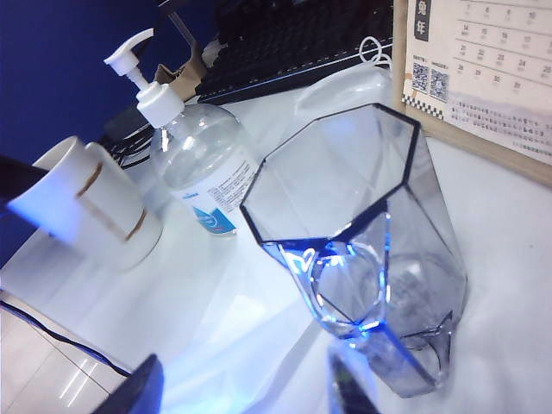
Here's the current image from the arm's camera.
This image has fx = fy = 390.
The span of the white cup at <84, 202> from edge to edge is 8.7 cm.
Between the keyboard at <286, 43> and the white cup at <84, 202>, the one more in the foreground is the white cup.
